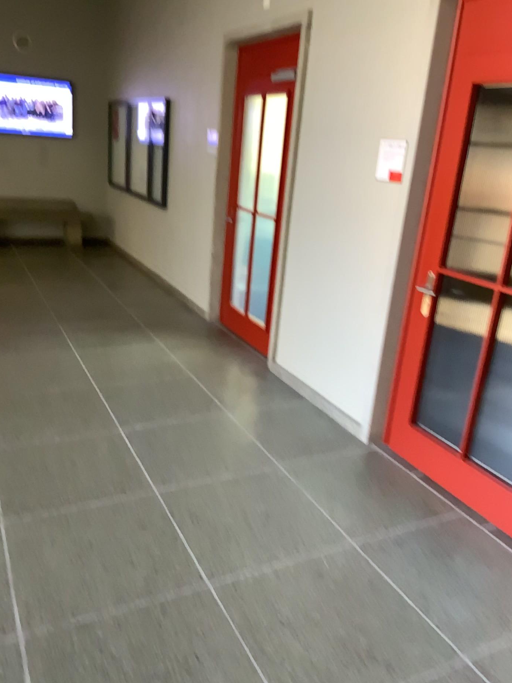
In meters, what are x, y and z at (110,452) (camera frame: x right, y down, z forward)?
(-0.79, 0.60, 3.24)

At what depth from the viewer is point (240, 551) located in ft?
8.37

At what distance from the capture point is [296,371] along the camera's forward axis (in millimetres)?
4265

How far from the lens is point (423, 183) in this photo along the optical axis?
10.1 ft

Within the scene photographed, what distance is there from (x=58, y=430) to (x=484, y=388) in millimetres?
2538

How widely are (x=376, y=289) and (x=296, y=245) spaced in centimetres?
93

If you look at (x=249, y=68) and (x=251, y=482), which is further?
(x=249, y=68)

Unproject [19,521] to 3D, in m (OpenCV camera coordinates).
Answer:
(-1.04, 0.79, 2.62)

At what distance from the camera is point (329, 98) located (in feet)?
12.1

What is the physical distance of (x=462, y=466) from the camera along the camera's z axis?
118 inches

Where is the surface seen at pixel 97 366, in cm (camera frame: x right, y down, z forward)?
(-118, 19, 441)

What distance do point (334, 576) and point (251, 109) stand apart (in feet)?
11.8

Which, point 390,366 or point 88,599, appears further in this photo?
point 390,366

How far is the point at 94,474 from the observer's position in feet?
9.92

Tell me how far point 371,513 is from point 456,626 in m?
0.73

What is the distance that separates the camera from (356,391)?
3641mm

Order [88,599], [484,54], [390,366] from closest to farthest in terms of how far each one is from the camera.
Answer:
[88,599]
[484,54]
[390,366]

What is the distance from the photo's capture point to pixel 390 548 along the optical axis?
2.64 m

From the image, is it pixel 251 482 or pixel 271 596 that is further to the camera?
pixel 251 482

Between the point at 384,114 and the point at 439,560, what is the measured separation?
229 cm

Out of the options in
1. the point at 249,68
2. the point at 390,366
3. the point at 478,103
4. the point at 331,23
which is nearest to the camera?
the point at 478,103

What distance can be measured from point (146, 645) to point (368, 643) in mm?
775

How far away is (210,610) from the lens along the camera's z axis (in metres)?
2.22
